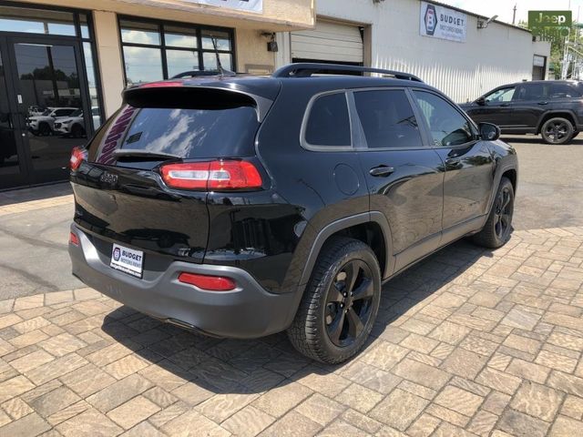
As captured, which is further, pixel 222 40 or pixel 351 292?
pixel 222 40

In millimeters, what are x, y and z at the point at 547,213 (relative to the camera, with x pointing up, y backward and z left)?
(68, -6723, -3489)

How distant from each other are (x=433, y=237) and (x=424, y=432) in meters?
1.81

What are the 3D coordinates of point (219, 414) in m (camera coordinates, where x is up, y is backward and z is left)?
(-1.04, -2.61, 0.38)

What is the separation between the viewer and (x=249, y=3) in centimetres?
998

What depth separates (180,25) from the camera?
407 inches

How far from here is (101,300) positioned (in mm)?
4059

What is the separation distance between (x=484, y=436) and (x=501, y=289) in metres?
2.02

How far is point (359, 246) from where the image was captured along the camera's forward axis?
3.07 m

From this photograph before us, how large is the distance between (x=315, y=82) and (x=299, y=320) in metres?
1.45

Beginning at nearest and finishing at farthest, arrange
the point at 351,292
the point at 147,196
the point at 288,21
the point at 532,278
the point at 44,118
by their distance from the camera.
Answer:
the point at 147,196 < the point at 351,292 < the point at 532,278 < the point at 44,118 < the point at 288,21

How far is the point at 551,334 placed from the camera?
343 centimetres

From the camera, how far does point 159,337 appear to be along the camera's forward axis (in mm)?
3461

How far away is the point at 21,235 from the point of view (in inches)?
228

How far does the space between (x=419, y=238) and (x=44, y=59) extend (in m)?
7.49

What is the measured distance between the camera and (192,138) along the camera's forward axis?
8.60 feet

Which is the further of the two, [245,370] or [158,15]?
[158,15]

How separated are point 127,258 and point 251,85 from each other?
3.97ft

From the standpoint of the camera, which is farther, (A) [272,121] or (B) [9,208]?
(B) [9,208]

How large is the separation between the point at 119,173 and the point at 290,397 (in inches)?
62.2

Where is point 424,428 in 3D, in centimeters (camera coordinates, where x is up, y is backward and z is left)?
(-107, -250, -67)

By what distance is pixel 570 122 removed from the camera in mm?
13766

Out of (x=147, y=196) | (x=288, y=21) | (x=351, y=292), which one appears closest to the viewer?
(x=147, y=196)
